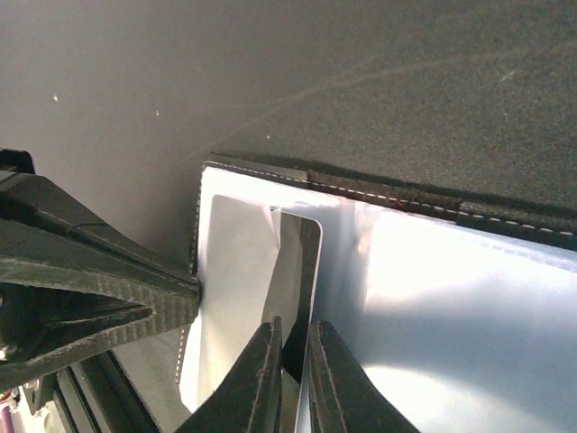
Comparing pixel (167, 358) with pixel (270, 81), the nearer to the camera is pixel (270, 81).
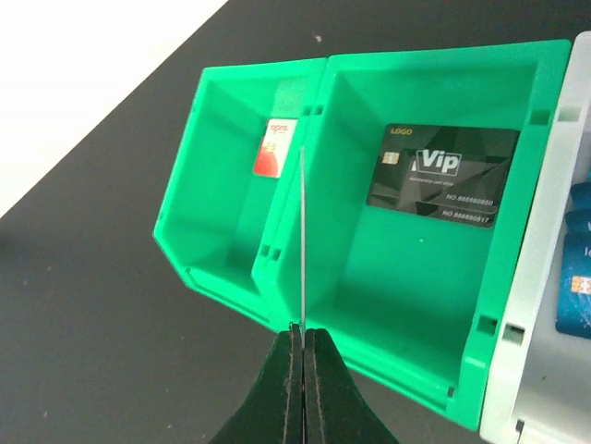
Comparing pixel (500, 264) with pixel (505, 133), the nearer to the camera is pixel (500, 264).
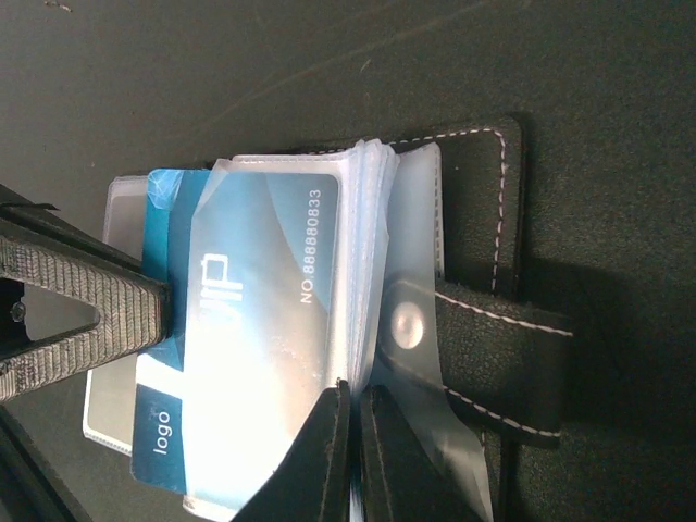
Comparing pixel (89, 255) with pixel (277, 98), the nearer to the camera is pixel (89, 255).
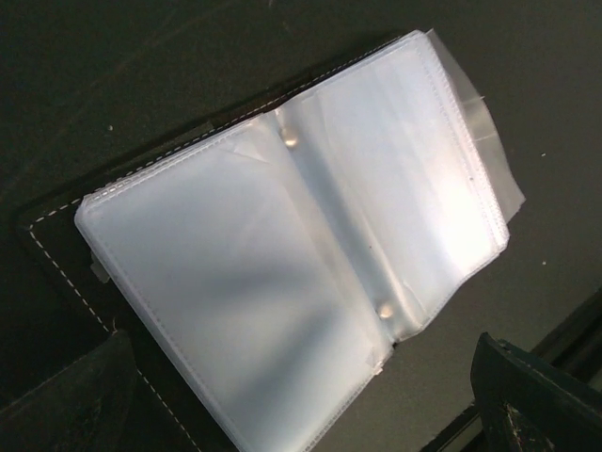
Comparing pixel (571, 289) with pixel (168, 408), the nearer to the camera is pixel (168, 408).
